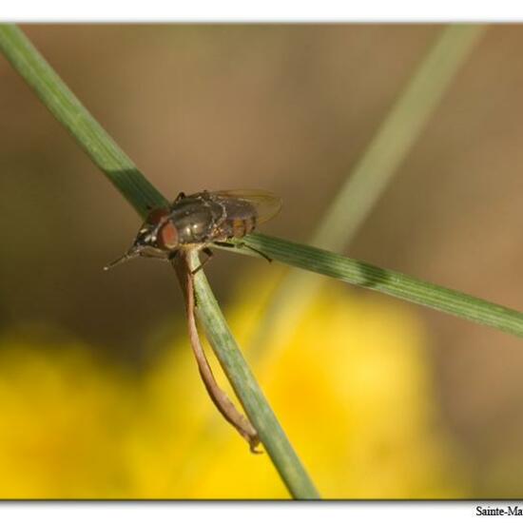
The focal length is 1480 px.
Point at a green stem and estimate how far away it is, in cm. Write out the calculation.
Pixel: (250, 391)
Edges: (191, 254), (305, 497)
Apparent size = sqrt((305 - 191)^2 + (497 - 254)^2) = 268 px
Real size ≈ 1.2 cm
Distance from the camera = focal length * real size / apparent size = 1480 * 1.2 / 268 = 6.6 cm
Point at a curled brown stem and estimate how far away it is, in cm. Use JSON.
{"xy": [204, 362], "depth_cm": 6.6}
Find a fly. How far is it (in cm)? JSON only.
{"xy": [202, 222], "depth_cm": 6.9}
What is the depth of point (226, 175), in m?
0.10
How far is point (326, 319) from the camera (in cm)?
8.7
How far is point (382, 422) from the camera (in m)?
0.09
